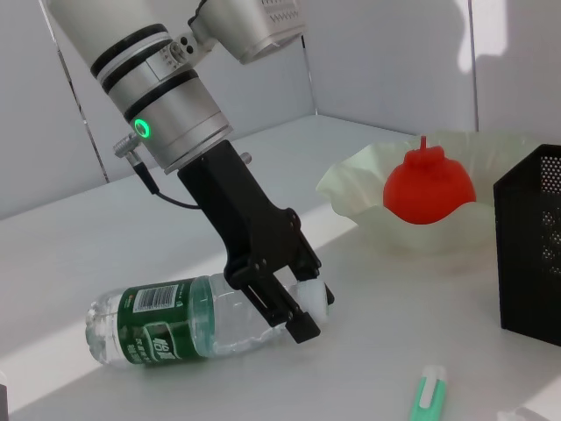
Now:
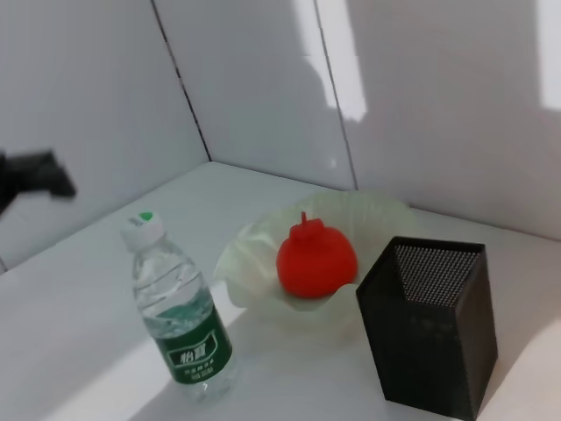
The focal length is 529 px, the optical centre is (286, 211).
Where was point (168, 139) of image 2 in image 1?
[278, 83]
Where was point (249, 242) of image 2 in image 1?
[355, 169]
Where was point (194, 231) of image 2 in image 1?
[292, 168]
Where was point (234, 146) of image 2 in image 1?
[344, 97]
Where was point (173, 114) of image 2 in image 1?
[287, 58]
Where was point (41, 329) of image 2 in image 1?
[133, 231]
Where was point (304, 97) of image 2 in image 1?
[435, 35]
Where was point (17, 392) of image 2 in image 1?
[102, 277]
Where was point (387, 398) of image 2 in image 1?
[503, 326]
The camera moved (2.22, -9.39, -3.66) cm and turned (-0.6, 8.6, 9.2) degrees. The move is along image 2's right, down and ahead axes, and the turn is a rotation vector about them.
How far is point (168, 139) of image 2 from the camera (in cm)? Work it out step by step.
Match in image 1: (278, 83)
Lens distortion: small
Without the rotation = (278, 83) rotated by (0.6, -8.6, -9.2) degrees = (177, 84)
Shift in y = 84 - 139 = -55 px
Pixels from centre = 84 - 211 = -127 px
Depth = (focal length * move down - pixels from centre * move ahead) / shift = (529 * (-9.39) - (-127) * (-3.66)) / (-55) = (-4967.31 - 464.82) / (-55) = -5432.13 / (-55) = 98.8 cm
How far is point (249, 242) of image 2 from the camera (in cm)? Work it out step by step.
Match in image 1: (355, 169)
Lens distortion: small
Without the rotation = (355, 169) rotated by (0.6, -8.6, -9.2) degrees = (268, 160)
Shift in y = 160 - 242 = -82 px
Pixels from centre = 160 - 211 = -51 px
Depth = (focal length * move down - pixels from centre * move ahead) / shift = (529 * (-9.39) - (-51) * (-3.66)) / (-82) = (-4967.31 - 186.66) / (-82) = -5153.97 / (-82) = 62.9 cm
